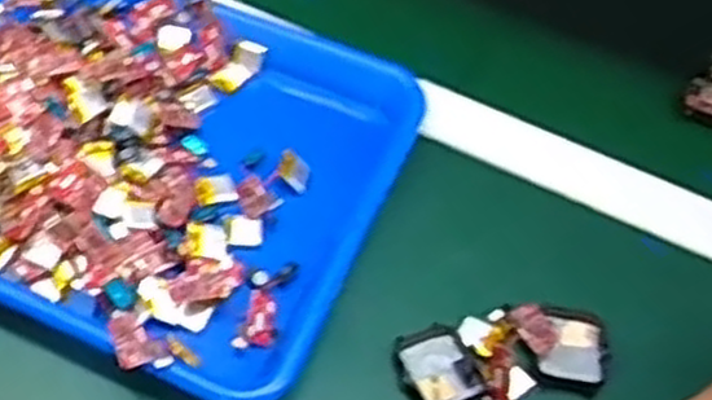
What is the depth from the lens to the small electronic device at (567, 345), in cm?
51.7
